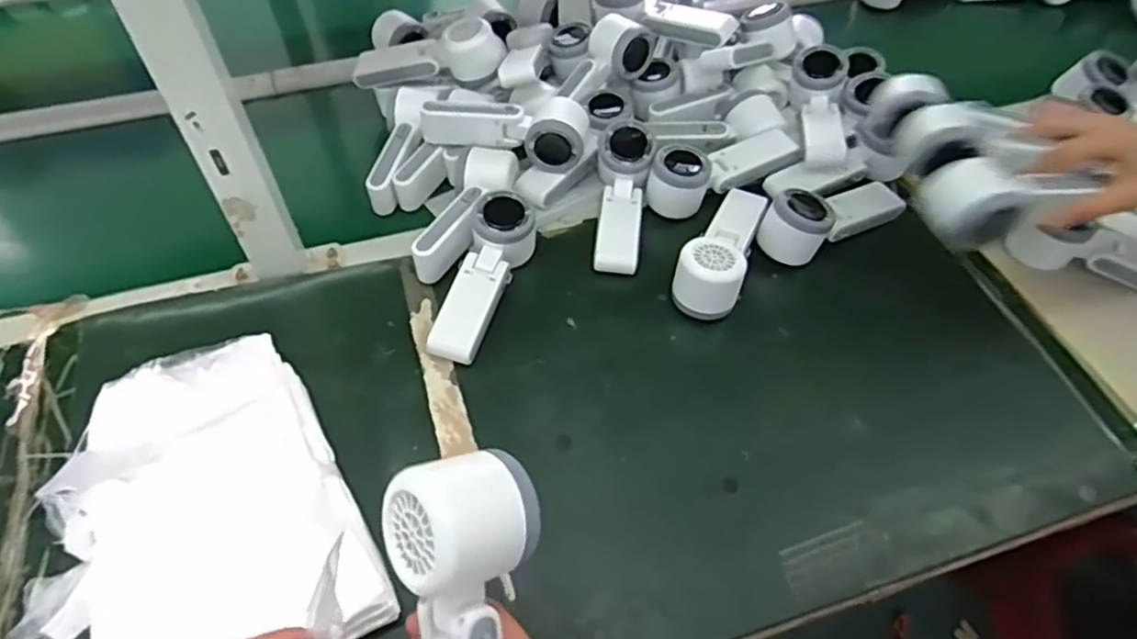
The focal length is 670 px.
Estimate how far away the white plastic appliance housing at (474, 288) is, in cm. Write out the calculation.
Edge pixels: (518, 194), (455, 362)
True span ≈ 15.9 cm
Apparent span = √((518 - 455)² + (362 - 194)²) = 179 px
Distance = focal length · true span / apparent span = 670 · 15.9 / 179 = 59.5 cm
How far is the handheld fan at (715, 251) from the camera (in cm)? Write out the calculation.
Edge pixels: (736, 188), (695, 319)
True span ≈ 12.9 cm
Apparent span = √((736 - 695)² + (319 - 188)²) = 137 px
Distance = focal length · true span / apparent span = 670 · 12.9 / 137 = 63.1 cm
